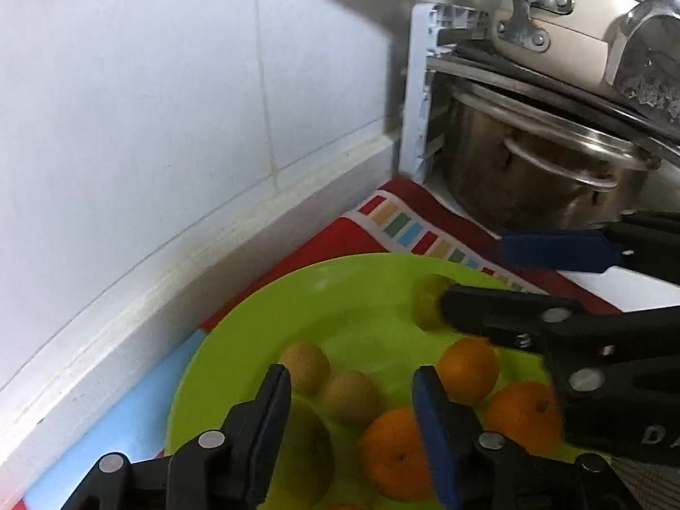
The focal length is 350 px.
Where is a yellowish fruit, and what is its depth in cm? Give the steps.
Pixel: (306, 362)
Opposite edges: (294, 343), (317, 390)
Size in pixels = sqrt((317 - 294)^2 + (390 - 343)^2) = 52 px
Real size: about 2.5 cm
Distance = focal length * real size / size in pixels = 350 * 2.5 / 52 = 16.8 cm
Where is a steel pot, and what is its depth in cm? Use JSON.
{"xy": [591, 182], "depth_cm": 15.7}
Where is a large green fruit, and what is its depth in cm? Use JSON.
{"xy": [303, 473], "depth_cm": 11.2}
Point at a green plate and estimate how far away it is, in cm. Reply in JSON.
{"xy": [350, 306], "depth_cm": 20.2}
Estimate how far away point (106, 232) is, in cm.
13.3
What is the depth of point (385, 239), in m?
0.245
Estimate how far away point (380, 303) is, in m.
0.204
